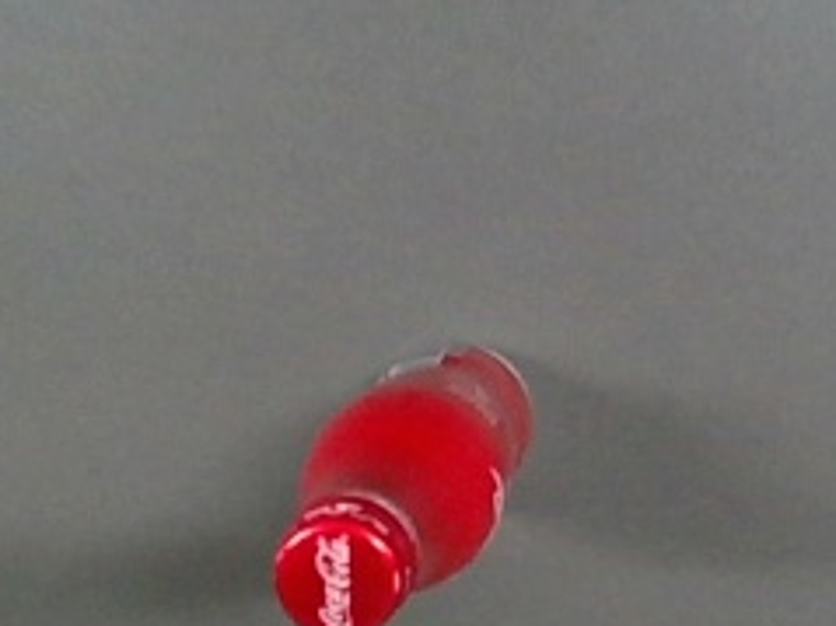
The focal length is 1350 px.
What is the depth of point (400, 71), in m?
0.436
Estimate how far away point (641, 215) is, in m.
0.440
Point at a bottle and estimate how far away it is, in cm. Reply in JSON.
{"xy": [404, 491], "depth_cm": 30.2}
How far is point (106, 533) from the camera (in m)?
0.467
